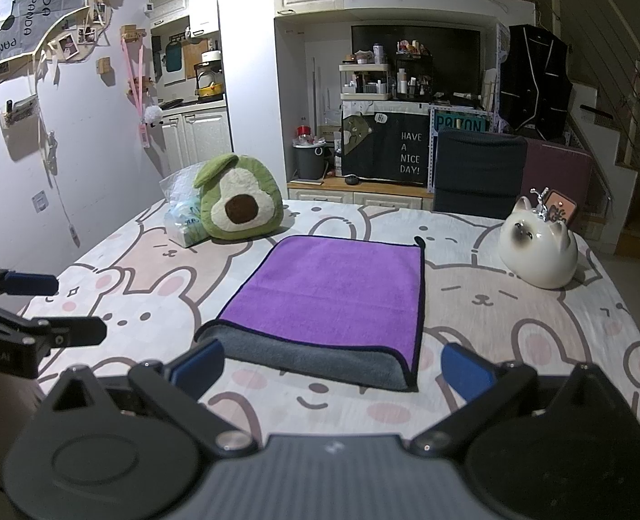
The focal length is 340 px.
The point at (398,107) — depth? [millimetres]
2010 millimetres
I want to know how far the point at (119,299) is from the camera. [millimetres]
545 millimetres
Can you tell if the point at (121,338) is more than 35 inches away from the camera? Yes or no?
no
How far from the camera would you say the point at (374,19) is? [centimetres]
192.5 centimetres
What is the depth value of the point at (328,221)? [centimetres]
74.9 centimetres
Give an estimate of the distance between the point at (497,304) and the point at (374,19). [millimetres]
2298 millimetres
